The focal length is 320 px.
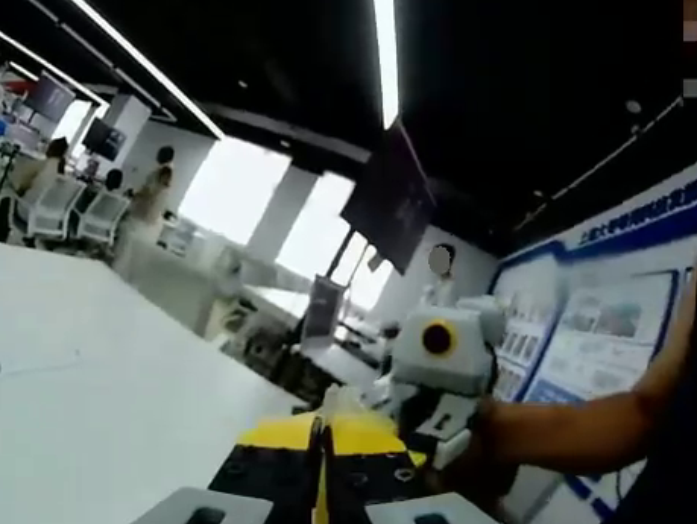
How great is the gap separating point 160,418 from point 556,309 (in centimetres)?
271.9

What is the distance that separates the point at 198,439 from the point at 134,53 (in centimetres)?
437.2

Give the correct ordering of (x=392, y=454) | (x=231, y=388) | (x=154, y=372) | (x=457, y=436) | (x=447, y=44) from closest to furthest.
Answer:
(x=392, y=454) → (x=457, y=436) → (x=154, y=372) → (x=231, y=388) → (x=447, y=44)

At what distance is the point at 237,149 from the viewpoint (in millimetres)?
5304

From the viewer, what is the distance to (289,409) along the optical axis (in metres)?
0.76

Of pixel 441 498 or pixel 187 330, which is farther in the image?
pixel 187 330

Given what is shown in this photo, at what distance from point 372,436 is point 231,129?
594.0cm

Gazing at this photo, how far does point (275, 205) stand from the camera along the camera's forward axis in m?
5.15

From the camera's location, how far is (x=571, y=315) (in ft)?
6.33

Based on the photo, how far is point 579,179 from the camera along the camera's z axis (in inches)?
98.04

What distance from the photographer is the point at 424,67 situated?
2.28 metres

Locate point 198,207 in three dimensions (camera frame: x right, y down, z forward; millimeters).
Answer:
(-2615, -968, 5147)

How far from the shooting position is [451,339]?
21.9 centimetres

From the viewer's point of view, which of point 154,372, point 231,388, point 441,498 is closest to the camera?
point 441,498

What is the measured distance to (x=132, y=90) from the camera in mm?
4383

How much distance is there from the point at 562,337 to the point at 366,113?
3.03m

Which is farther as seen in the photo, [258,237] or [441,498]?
[258,237]

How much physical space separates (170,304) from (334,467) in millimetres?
1149

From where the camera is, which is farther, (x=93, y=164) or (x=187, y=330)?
(x=93, y=164)

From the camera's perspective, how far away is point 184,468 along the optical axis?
1.179ft

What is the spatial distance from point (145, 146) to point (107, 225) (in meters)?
3.71

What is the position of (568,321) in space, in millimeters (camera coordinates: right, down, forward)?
(1629, 423, 1937)

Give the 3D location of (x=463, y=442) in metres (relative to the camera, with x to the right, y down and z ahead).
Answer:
(0.087, 0.131, 0.199)
